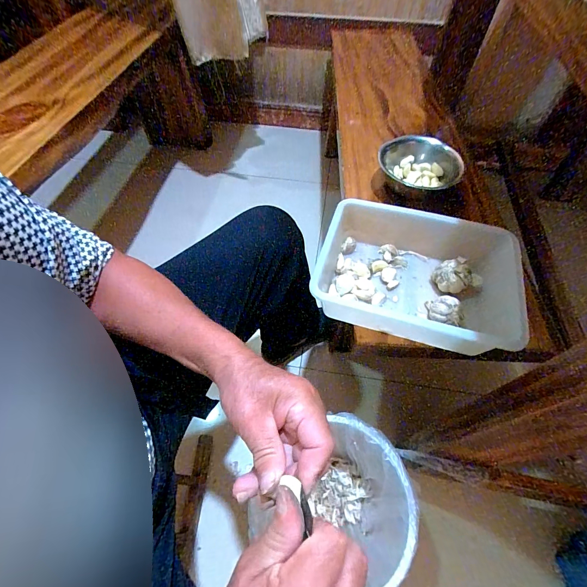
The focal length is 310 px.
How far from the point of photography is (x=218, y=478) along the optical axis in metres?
0.694

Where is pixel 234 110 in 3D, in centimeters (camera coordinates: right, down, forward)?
(-29.7, -92.8, 158.0)

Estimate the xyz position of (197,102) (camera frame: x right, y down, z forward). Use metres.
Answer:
(-0.406, -0.809, 1.316)

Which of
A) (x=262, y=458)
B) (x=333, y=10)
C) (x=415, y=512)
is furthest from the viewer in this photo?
(x=333, y=10)

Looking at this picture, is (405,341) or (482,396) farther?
(482,396)

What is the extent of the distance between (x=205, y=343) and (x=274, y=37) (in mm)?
1481

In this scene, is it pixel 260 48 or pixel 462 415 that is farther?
pixel 260 48

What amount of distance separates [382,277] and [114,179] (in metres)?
1.124

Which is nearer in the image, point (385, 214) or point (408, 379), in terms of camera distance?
point (385, 214)

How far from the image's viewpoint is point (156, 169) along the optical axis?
1.164 metres

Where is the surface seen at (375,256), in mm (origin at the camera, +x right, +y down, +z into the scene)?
(139, -63, 524)

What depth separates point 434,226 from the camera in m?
0.491

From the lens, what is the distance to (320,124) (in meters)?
1.535

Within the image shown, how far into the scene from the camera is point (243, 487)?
23.1 centimetres

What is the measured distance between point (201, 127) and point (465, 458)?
5.179 ft

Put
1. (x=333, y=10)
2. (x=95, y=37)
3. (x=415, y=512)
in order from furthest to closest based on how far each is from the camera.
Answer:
(x=333, y=10)
(x=95, y=37)
(x=415, y=512)

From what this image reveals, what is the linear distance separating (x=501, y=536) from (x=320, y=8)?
1.797m

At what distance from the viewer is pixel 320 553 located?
177 mm

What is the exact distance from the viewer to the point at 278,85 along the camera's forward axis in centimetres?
144.3

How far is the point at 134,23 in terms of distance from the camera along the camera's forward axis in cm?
77.7

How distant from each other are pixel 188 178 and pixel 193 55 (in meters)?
0.470

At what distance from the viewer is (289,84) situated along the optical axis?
1417 millimetres

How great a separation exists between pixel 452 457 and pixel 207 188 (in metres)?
1.260
